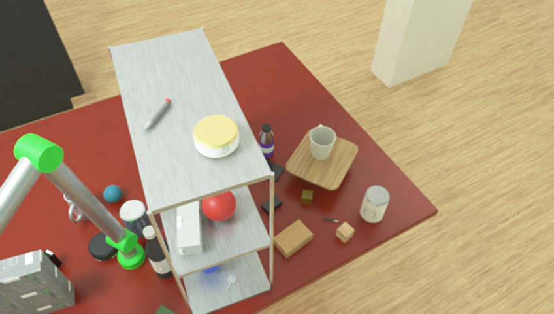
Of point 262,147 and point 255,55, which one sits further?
point 255,55

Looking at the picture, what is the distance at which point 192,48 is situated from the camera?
1004mm

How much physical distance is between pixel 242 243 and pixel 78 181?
1.259ft

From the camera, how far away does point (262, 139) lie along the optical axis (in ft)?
4.67

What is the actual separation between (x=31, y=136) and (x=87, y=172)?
702mm

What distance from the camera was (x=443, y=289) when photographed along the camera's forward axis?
2.08 m

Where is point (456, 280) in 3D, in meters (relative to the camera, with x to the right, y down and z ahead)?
(0.900, 0.619, 2.104)

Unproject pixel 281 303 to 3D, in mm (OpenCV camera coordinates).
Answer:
(20, 702, 2022)

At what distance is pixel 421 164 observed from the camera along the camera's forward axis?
2568 mm

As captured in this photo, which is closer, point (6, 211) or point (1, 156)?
point (6, 211)

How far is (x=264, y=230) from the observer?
1.00 metres

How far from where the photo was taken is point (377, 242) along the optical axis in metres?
1.30

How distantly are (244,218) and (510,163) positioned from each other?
2175mm

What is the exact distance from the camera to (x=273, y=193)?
0.81 m

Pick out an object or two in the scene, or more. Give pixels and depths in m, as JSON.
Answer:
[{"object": "can", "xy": [134, 216], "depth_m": 1.223}, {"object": "box", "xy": [189, 229], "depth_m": 0.957}, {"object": "bottle", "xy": [157, 254], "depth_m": 1.106}, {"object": "marker", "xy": [157, 113], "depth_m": 0.848}]

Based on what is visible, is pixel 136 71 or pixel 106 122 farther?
pixel 106 122

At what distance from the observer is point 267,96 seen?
5.611ft

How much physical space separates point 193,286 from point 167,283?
0.257 ft
